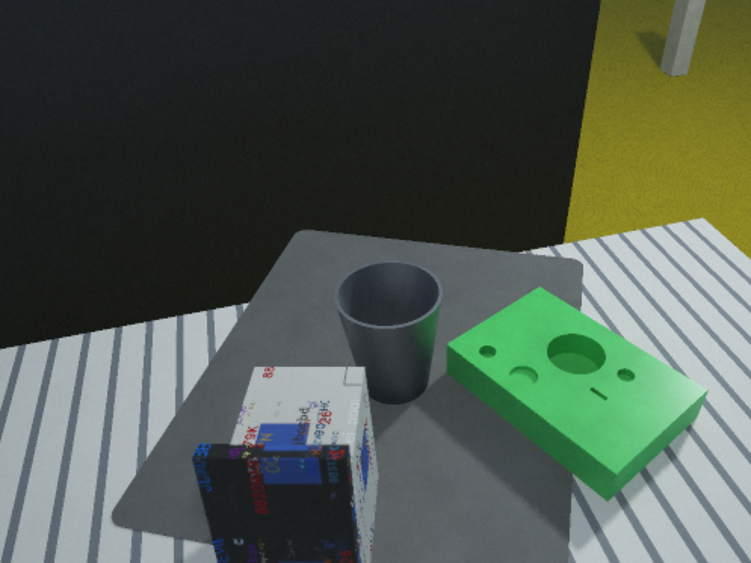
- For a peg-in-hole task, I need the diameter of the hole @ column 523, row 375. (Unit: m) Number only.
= 0.025
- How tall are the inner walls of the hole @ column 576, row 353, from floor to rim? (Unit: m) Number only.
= 0.025
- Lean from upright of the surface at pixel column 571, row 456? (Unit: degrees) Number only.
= 0
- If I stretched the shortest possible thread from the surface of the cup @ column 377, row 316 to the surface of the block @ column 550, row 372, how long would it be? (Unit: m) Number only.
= 0.013
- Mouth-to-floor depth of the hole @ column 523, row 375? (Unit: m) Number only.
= 0.005
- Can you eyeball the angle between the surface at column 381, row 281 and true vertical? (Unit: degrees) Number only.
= 8
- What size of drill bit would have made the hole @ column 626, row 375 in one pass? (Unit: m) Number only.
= 0.015
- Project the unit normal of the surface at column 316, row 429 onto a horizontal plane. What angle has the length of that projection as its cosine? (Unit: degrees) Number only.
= 90
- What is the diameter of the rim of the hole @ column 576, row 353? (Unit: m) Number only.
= 0.052
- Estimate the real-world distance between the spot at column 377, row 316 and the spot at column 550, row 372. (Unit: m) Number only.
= 0.164
